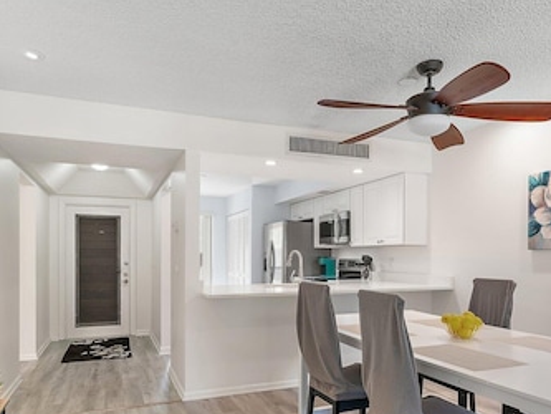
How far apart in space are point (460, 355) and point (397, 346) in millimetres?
455

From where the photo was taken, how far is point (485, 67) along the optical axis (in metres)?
1.89

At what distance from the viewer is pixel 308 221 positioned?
21.3ft

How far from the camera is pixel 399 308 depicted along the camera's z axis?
1675 mm

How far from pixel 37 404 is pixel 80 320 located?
10.1 feet

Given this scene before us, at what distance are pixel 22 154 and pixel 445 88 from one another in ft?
11.6

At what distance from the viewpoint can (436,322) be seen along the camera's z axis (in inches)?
115

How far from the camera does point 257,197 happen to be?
7.37m

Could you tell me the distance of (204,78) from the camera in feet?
10.4

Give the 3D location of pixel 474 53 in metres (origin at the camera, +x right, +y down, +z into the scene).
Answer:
(1.19, -0.89, 2.72)

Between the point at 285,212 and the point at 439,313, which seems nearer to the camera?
the point at 439,313

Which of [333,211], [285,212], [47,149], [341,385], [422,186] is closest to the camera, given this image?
[341,385]

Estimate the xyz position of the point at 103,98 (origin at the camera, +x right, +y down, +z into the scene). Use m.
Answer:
(-1.32, -0.80, 3.53)

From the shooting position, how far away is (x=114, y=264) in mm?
6634

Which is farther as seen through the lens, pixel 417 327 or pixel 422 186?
pixel 422 186

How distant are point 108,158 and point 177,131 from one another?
0.78 metres

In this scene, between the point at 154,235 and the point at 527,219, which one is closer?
the point at 527,219

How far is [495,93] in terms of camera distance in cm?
336

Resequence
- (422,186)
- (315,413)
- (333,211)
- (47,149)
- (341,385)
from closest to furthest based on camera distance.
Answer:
(341,385) → (315,413) → (47,149) → (422,186) → (333,211)

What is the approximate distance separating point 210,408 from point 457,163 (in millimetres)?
3272

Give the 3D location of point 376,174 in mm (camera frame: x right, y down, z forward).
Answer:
(1104, -321, 4816)

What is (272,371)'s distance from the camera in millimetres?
3897

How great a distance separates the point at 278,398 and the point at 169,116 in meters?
2.57
